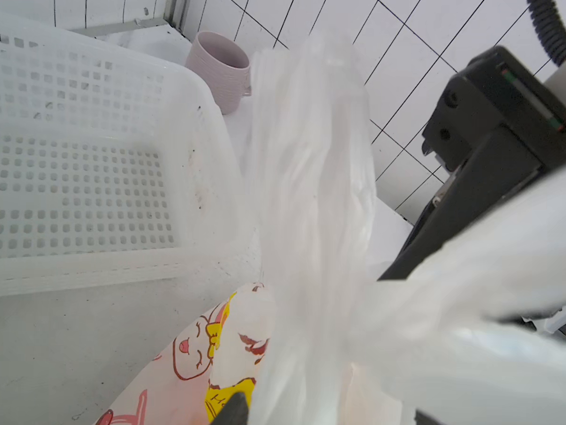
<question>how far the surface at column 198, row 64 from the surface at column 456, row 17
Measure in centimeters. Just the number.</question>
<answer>42.7</answer>
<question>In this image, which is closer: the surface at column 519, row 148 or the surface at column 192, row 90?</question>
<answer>surface at column 519, row 148</answer>
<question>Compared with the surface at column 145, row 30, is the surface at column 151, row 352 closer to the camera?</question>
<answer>Yes</answer>
